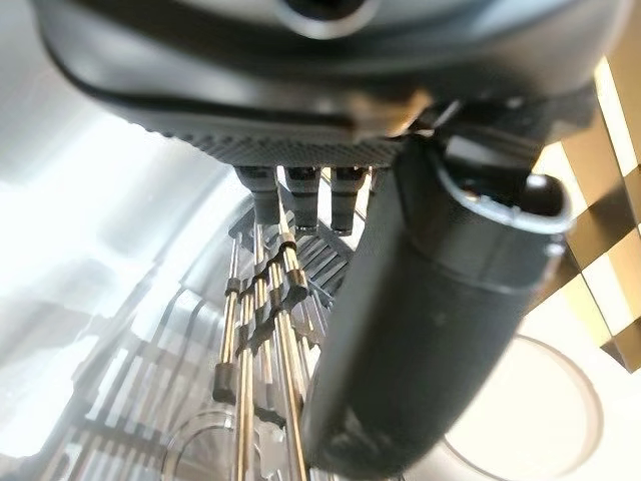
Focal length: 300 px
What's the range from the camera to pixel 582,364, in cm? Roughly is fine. 24
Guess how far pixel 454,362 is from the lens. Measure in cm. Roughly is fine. 6
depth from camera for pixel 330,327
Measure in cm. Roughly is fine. 8
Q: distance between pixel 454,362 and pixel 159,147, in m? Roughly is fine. 0.33
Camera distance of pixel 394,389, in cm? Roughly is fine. 7
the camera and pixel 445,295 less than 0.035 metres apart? no
